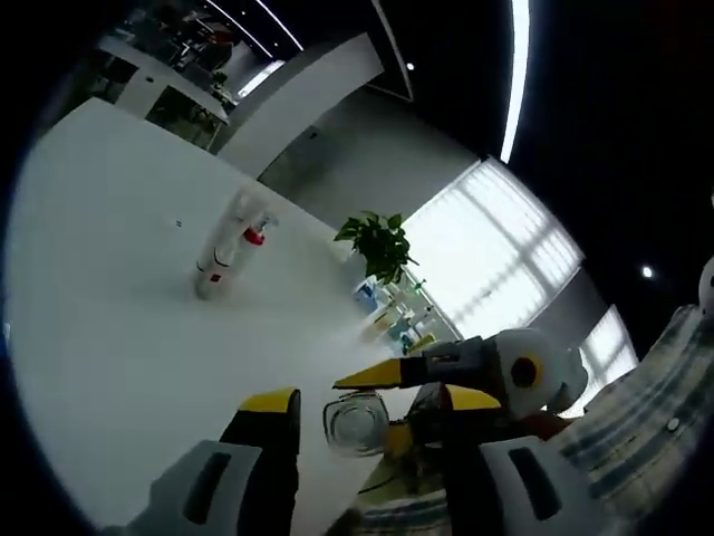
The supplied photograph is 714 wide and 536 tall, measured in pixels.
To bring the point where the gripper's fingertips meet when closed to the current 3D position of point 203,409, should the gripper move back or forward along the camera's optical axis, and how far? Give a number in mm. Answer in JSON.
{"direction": "forward", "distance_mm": 77}

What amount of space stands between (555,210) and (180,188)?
3191 mm

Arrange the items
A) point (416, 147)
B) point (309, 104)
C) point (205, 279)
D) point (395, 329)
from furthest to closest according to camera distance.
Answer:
point (416, 147) → point (309, 104) → point (395, 329) → point (205, 279)

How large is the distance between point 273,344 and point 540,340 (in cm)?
40.7

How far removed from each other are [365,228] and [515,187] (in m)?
2.24

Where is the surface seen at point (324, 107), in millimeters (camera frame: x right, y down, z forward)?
(-517, -2079, 2208)

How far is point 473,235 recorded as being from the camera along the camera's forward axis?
7.658 ft

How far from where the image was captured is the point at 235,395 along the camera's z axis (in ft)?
0.84

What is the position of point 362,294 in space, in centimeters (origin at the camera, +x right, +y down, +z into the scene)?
(-2.3, 4.8, 97.7)

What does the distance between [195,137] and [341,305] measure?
11.769 feet

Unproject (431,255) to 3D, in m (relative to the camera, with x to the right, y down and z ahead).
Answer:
(0.683, -0.294, 2.458)

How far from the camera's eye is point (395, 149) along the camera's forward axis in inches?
104.60

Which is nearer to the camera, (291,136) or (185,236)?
(185,236)

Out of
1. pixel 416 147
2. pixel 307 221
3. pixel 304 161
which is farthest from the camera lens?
pixel 304 161

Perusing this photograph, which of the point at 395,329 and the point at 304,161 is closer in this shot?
the point at 395,329

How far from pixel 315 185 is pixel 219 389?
10.148 ft

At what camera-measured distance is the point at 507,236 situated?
2215 millimetres

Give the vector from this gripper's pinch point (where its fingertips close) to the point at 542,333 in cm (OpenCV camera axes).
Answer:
(12.8, -1.4, 0.8)

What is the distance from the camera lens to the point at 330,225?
2.83m

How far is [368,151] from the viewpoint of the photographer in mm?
2753

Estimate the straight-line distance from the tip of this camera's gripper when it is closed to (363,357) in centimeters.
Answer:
55.5

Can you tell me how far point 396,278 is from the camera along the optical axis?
115.8 cm

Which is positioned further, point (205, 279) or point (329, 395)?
point (329, 395)

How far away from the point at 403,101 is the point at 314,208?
2112mm

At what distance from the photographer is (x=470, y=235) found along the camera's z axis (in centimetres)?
234.5

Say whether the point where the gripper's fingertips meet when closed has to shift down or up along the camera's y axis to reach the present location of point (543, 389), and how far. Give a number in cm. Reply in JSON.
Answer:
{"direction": "down", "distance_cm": 2.5}

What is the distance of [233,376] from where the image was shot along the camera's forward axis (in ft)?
0.91
